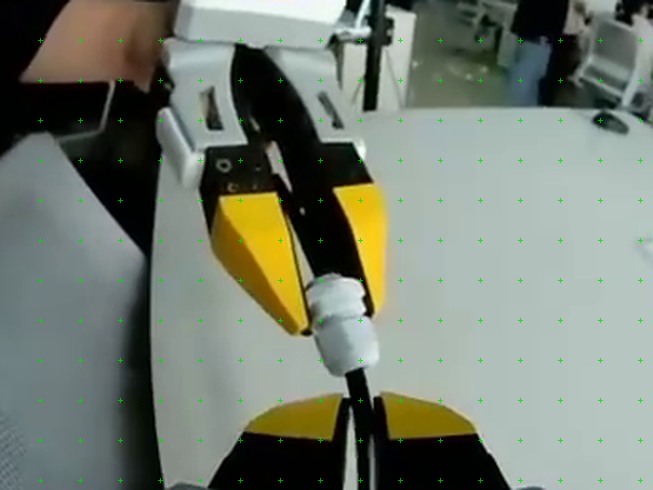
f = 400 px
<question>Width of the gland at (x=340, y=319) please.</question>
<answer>1.8 cm</answer>
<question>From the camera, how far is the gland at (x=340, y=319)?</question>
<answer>12.0 cm</answer>
